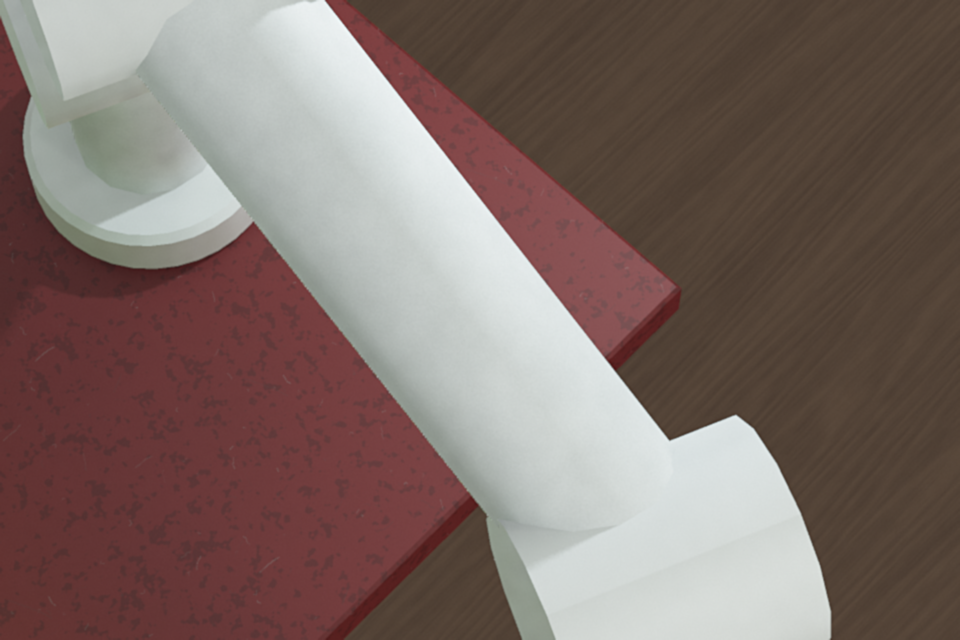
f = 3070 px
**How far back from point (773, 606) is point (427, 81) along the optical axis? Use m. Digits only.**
0.41

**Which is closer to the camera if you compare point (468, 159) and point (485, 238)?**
point (485, 238)

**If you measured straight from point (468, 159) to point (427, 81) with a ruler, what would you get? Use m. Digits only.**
0.05

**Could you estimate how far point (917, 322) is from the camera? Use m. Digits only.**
2.50

